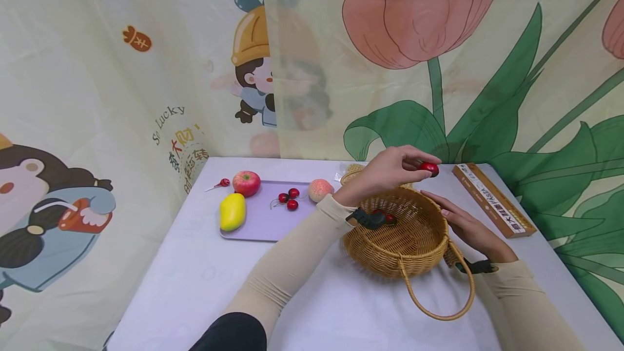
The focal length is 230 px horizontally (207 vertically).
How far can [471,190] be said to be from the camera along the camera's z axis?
0.71 meters

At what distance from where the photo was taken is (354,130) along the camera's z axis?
71.0 cm

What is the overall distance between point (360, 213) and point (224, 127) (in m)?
0.55

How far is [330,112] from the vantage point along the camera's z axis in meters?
0.67

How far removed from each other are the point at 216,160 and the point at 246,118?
0.21m

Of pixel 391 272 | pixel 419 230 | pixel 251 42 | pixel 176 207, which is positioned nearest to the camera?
pixel 391 272

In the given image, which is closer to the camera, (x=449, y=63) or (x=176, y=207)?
(x=449, y=63)

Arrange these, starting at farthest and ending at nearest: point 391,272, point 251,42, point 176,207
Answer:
1. point 176,207
2. point 251,42
3. point 391,272

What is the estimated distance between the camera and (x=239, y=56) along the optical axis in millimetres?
553

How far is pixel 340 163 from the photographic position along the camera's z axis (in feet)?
2.55

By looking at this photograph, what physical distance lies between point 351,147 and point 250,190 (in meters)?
0.36

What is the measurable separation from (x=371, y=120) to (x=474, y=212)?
422mm

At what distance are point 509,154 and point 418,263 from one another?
586mm

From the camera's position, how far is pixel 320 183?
0.64 meters

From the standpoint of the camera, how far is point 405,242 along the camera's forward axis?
0.59 metres

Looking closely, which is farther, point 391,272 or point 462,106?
point 462,106

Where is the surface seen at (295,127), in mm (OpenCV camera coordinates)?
(-56, -167, 711)

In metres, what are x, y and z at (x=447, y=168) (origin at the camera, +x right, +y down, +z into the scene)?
(0.454, -0.029, 0.778)

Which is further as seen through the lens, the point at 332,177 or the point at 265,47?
the point at 332,177

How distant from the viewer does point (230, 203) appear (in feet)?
1.99

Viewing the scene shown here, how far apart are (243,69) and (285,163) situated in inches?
13.58

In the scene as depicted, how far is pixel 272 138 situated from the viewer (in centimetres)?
75.7

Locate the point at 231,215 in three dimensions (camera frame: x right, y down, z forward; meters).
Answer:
(-0.213, 0.115, 0.595)
